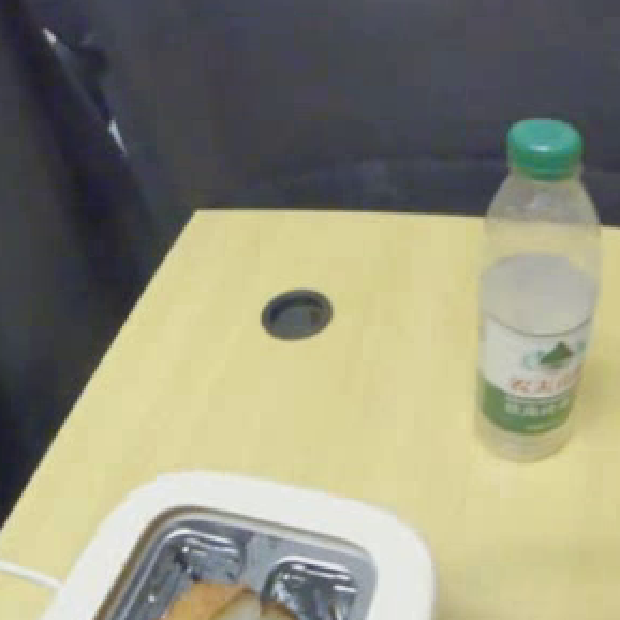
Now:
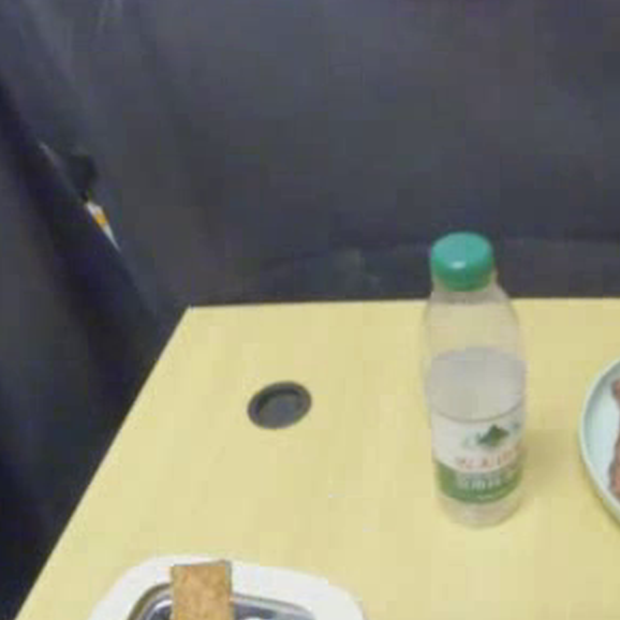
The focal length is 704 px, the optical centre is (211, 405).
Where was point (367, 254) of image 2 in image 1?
[392, 166]
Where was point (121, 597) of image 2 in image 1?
[125, 522]
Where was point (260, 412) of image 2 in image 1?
[275, 322]
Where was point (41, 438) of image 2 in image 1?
[28, 352]
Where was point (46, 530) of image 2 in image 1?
[29, 445]
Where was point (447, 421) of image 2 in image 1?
[507, 334]
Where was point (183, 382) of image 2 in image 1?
[189, 286]
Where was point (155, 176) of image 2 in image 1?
[169, 74]
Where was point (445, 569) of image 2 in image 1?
[481, 507]
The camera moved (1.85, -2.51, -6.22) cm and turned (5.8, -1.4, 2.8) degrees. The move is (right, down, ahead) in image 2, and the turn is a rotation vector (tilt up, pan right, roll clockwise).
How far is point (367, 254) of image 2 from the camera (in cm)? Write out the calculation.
Same point in image 1: (392, 166)
Lens distortion: too large to triangulate
Depth ≈ 77.0 cm
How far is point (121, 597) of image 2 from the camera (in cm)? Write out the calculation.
Same point in image 1: (125, 522)
Lens distortion: too large to triangulate
Depth ≈ 30.9 cm
